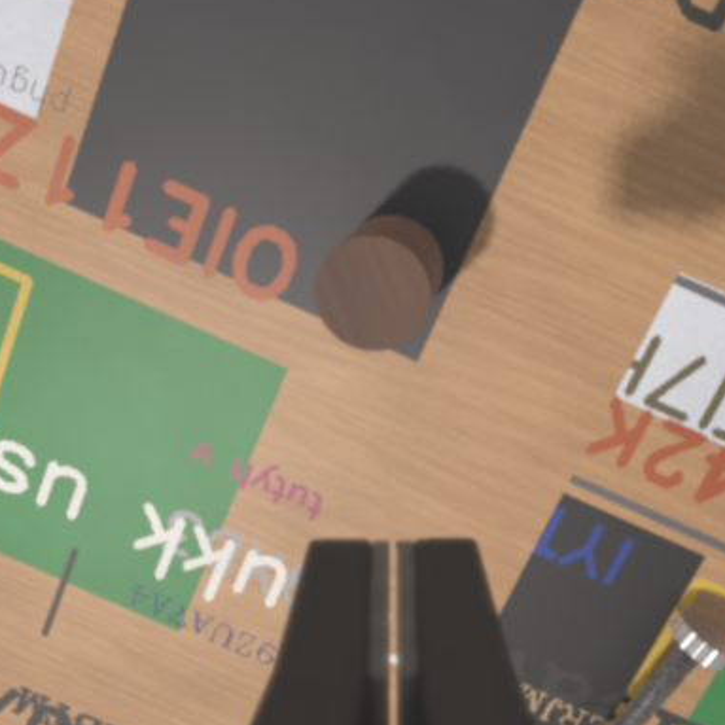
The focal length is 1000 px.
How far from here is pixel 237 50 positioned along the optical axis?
20.6cm

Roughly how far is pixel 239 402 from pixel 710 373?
0.104 metres

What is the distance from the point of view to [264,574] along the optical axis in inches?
9.39

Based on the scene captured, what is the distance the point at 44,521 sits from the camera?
244 mm

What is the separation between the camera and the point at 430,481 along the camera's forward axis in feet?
0.739

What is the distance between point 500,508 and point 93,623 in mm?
105

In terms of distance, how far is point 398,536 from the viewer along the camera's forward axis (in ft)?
0.756

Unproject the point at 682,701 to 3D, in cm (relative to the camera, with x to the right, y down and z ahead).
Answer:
(7.5, 7.9, 23.1)

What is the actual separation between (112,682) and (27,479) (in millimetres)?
56

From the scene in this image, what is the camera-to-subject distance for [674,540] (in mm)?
220

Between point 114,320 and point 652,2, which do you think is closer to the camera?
point 652,2

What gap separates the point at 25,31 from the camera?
8.34 inches

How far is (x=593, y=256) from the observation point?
0.206 m

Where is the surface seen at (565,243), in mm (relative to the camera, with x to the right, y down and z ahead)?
(42, -25, 206)

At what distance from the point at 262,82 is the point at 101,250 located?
52 millimetres
